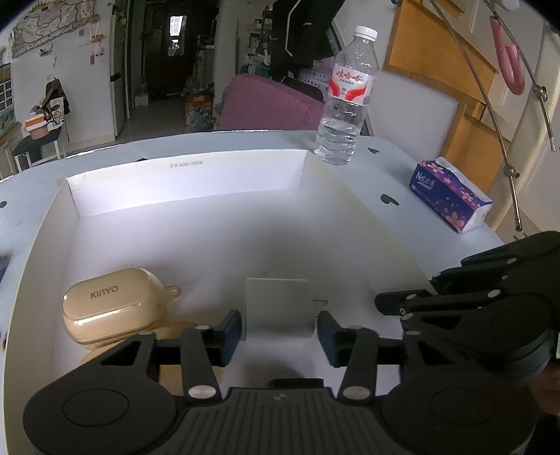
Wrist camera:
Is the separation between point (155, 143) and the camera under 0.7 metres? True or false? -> True
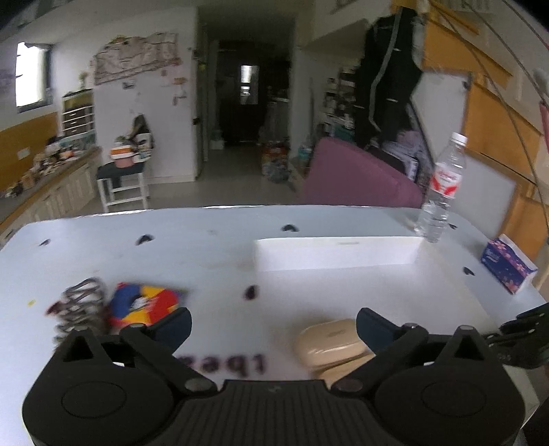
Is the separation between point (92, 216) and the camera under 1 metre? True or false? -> True
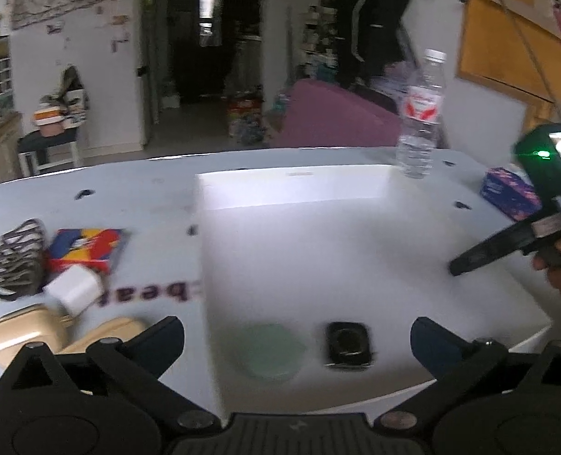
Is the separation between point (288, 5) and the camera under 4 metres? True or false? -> True
